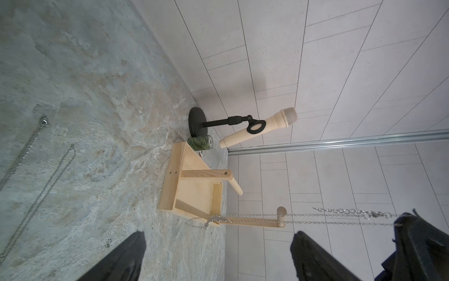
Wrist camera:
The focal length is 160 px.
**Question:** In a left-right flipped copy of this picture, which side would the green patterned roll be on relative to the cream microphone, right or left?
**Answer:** right

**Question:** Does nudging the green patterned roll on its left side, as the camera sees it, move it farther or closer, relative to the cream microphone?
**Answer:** closer

